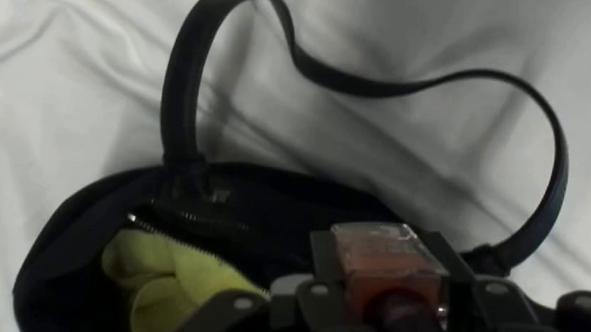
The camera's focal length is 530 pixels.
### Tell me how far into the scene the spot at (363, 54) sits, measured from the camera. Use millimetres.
330 mm

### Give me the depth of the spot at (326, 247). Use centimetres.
15.3 cm

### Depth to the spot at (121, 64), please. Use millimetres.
334 mm

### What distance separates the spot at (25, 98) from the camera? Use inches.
13.6 in

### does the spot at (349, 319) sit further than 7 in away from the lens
No

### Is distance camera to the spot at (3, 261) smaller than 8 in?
No

